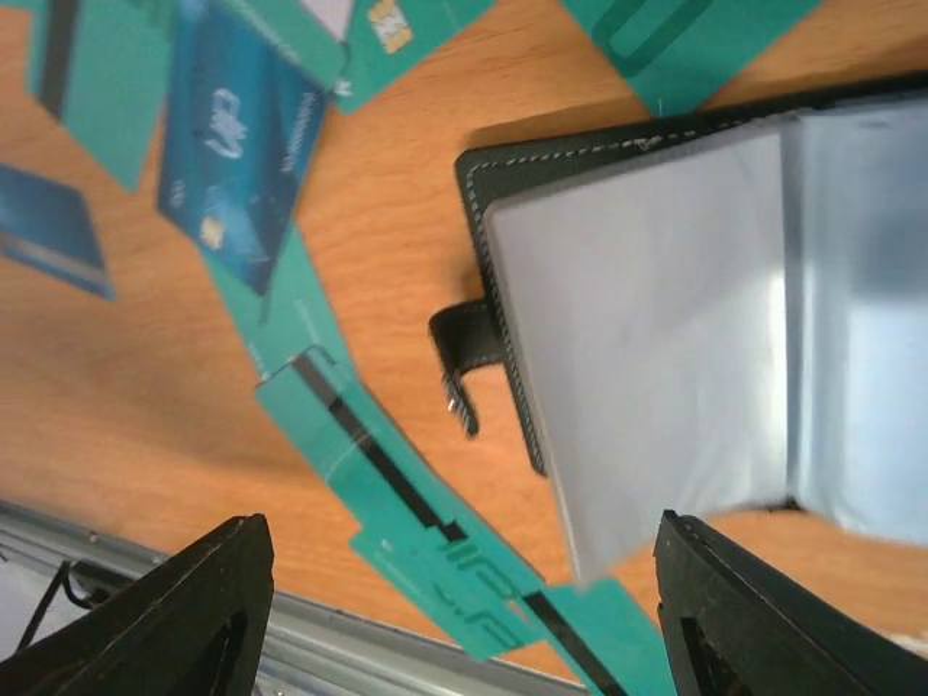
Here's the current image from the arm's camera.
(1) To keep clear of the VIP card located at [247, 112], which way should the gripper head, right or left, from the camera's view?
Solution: right
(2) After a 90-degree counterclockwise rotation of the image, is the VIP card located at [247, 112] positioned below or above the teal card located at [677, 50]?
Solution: below
